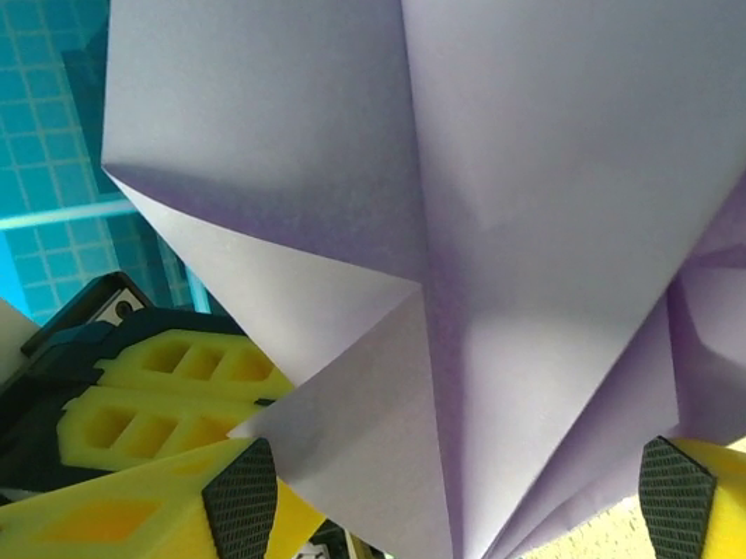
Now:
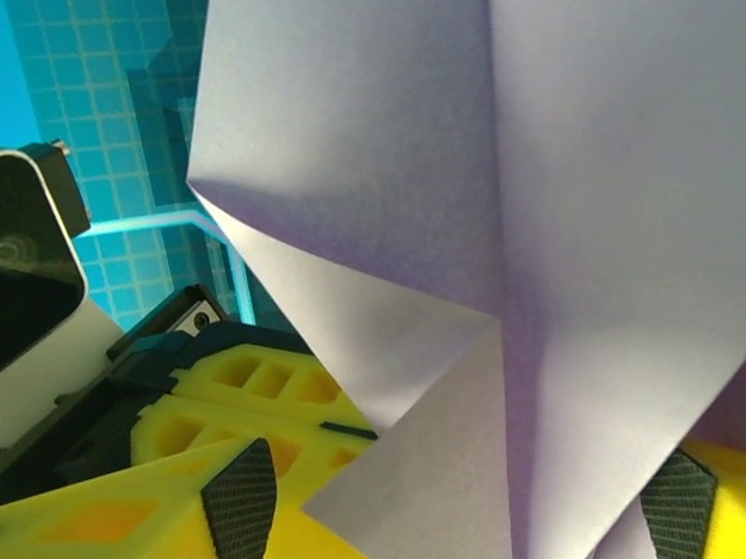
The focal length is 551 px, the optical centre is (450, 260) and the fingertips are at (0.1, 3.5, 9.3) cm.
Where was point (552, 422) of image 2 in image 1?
[475, 383]
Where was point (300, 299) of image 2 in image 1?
[226, 276]
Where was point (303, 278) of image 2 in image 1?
[228, 255]
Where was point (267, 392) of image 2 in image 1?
[198, 375]
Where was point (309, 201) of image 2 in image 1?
[229, 181]
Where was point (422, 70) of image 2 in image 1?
[335, 52]
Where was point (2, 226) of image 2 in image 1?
out of view
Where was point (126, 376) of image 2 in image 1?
[46, 371]
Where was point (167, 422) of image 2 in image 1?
[96, 413]
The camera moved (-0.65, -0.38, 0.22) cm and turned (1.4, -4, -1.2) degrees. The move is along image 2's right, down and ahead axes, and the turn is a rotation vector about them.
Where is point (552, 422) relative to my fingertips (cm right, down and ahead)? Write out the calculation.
Match in image 1: (475, 383)
Lens distortion: small
Corrected for the turn = (475, 383) rotated by (-1.4, 4, 1.2) degrees = (511, 399)
Disparity in x = 511 - 552 = -41 px
Pixels from centre = 511 - 450 = 61 px
Depth = (focal length * move right - pixels from centre * move ahead) / disparity = (551 * (-0.65) - 61 * 0.22) / (-41) = (-358.15 - 13.42) / (-41) = -371.57 / (-41) = 9.1 cm
Right of the camera = (x - centre x) * depth / focal length = (552 - 450) * 9.1 / 551 = 1.7 cm
Down from the camera = (y - centre y) * depth / focal length = (422 - 260) * 9.1 / 551 = 2.7 cm
From the fingertips = (right, down, depth) - fingertips = (1.7, 2.7, 9.1) - (0.1, 3.5, 9.3) = (1.6, -0.8, -0.2) cm
Between the fingers? yes
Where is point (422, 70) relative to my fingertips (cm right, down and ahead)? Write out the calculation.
Match in image 1: (335, 52)
Lens distortion: small
Corrected for the turn = (335, 52) rotated by (-1.4, 4, 1.2) degrees = (380, 68)
Disparity in x = 380 - 422 = -42 px
Pixels from centre = 380 - 450 = -70 px
Depth = (focal length * move right - pixels from centre * move ahead) / disparity = (551 * (-0.65) - (-70) * 0.22) / (-42) = (-358.15 - (-15.4)) / (-42) = -342.75 / (-42) = 8.2 cm
Right of the camera = (x - centre x) * depth / focal length = (422 - 450) * 8.2 / 551 = -0.4 cm
Down from the camera = (y - centre y) * depth / focal length = (70 - 260) * 8.2 / 551 = -2.8 cm
From the fingertips = (right, down, depth) - fingertips = (-0.4, -2.8, 8.2) - (0.1, 3.5, 9.3) = (-0.5, -6.3, -1.1) cm
Between the fingers? no
